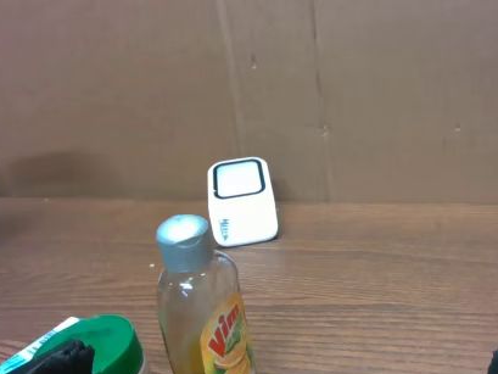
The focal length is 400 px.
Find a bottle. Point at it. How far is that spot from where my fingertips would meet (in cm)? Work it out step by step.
Where the fingertips would meet: at (300, 363), depth ≈ 9.5 cm
Bottle: at (202, 322), depth ≈ 23.9 cm
Ahead = object depth − fingertip depth = 23.9 − 9.5 = 14.4 cm
Right of the fingertips ≈ -5.9 cm
Down from the fingertips ≈ 2.8 cm
Straight-line distance = √(ahead² + right² + down²) = √(14.4² + (-5.9)² + 2.8²) = 15.8 cm
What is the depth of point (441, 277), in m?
0.43
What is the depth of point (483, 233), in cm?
51.2
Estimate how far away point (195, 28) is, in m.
0.60
